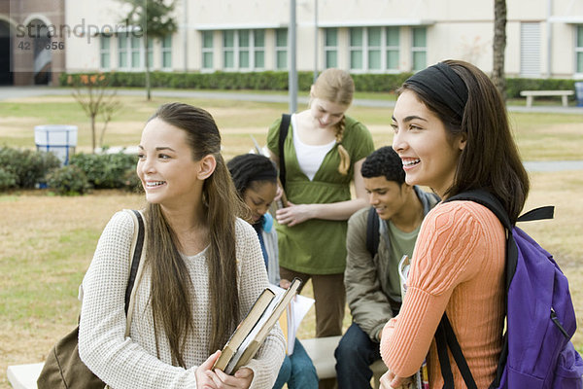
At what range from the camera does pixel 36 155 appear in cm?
1353

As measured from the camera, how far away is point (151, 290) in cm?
267

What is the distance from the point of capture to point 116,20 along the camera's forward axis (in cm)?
3173

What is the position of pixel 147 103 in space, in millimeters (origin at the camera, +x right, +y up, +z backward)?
(-6027, 3795, -33469)

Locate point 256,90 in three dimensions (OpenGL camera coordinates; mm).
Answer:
(-1826, 5327, -41250)

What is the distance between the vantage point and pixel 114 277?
8.57 feet

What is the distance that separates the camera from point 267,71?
41.6 m

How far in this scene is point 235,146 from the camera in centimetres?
1911

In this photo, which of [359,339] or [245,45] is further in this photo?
[245,45]

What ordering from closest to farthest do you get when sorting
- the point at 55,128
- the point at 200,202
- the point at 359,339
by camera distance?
1. the point at 200,202
2. the point at 359,339
3. the point at 55,128

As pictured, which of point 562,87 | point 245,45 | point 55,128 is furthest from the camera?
point 245,45

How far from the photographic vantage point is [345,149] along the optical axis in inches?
188

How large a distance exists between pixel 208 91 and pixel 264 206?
123 feet

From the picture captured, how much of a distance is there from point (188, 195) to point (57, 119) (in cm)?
2530

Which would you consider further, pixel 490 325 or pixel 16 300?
pixel 16 300

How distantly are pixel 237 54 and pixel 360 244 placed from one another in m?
40.8

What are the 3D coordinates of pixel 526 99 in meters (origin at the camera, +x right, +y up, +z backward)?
(10.06, 4.06, -34.34)

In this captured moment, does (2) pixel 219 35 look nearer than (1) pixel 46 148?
No

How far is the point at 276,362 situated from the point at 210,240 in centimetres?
49

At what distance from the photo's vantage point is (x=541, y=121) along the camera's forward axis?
25.8 m

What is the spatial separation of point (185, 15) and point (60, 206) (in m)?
34.2

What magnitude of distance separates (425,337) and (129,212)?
1.16 metres

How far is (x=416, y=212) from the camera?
4.38m
